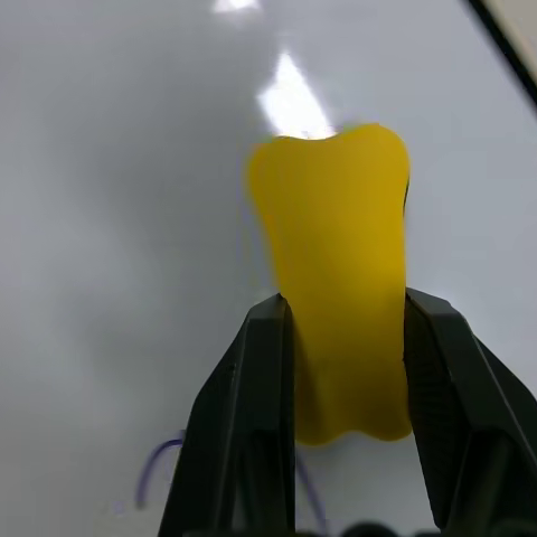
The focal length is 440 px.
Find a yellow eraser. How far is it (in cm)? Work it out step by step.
Pixel: (336, 270)
Edge pixels: (326, 139), (342, 433)
Apparent span = sqrt((342 - 326)**2 + (433 - 139)**2) = 294 px
Physical span ~ 6.1 cm
Distance = focal length * physical span / apparent span = 440 * 6.1 / 294 = 9.1 cm
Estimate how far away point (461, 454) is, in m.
0.064
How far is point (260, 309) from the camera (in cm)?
8.8
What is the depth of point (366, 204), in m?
0.088
